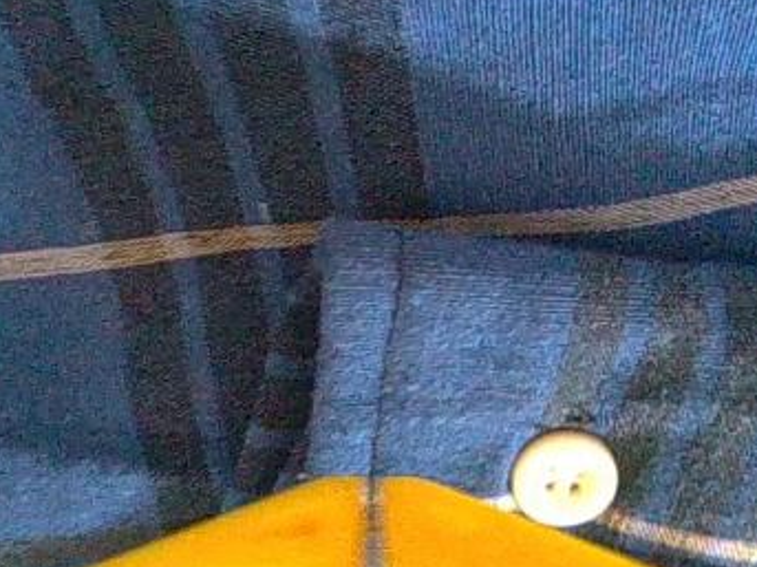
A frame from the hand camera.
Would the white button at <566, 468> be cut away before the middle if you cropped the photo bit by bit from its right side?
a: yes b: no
a
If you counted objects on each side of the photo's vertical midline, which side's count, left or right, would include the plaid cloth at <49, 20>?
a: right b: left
b
